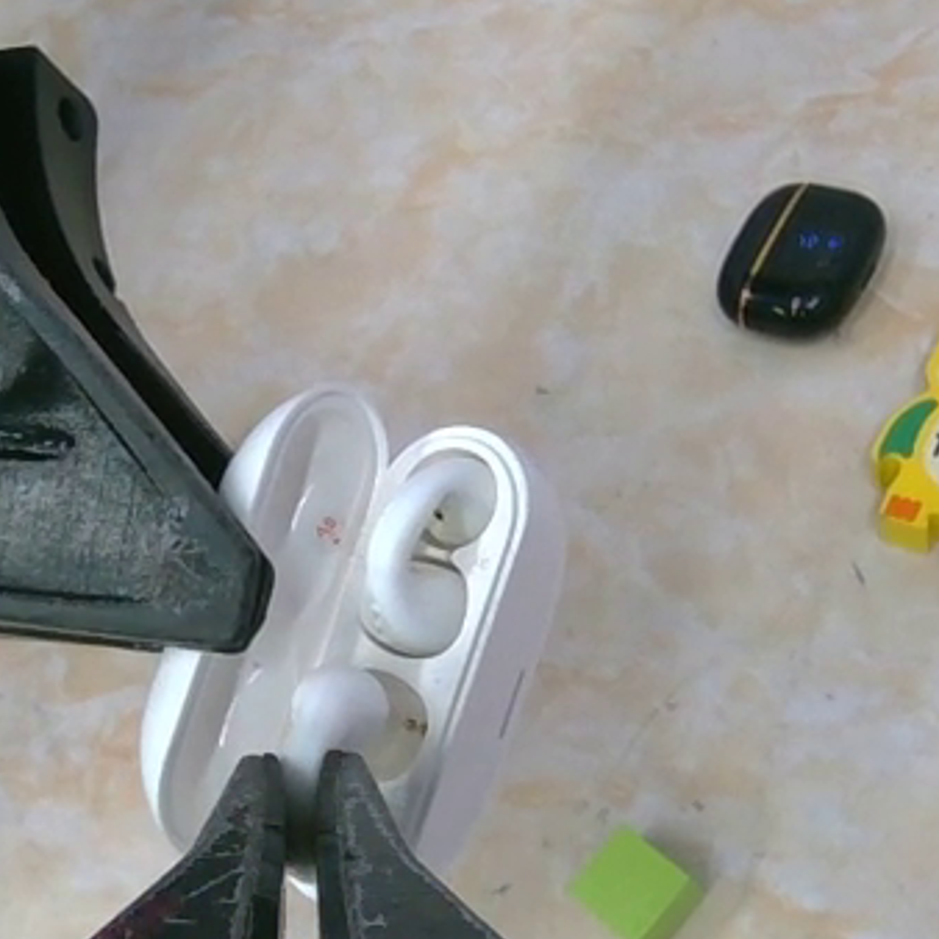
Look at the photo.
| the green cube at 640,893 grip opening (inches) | 1.1 |
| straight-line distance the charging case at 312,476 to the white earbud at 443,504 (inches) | 0.7 |
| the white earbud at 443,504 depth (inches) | 6.2 |
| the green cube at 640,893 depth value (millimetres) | 328 |
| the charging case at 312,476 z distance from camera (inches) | 6.2 |
